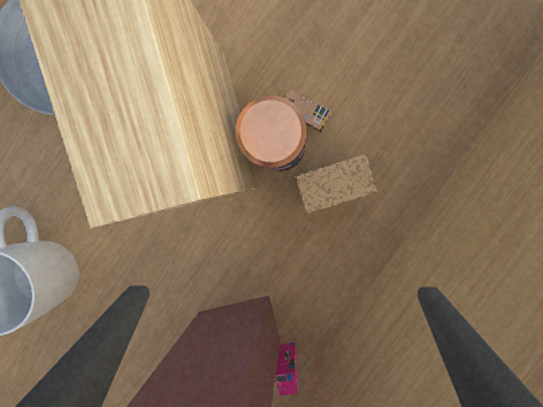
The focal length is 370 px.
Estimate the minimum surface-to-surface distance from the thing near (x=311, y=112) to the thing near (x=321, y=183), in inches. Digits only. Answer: 1.5
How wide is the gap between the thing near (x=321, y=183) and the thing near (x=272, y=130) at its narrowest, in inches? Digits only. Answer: 0.4
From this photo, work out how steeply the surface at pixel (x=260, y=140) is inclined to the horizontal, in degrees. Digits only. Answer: 0
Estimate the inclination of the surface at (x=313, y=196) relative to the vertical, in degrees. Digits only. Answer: 90
